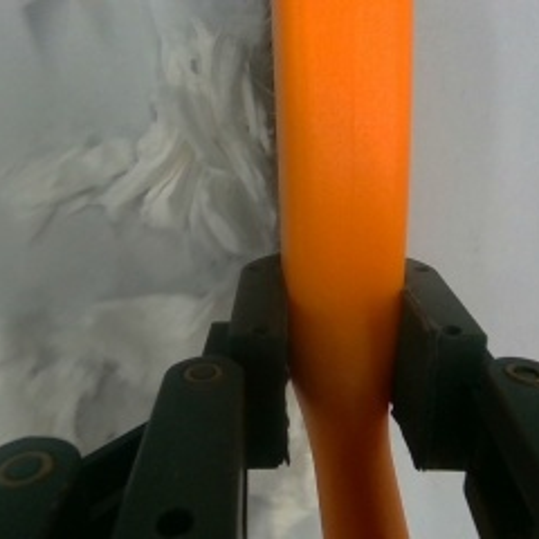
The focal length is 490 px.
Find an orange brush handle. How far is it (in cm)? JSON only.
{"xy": [342, 39], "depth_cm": 7.7}
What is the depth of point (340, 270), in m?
0.086
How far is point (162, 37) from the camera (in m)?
0.144
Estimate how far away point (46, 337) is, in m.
0.154
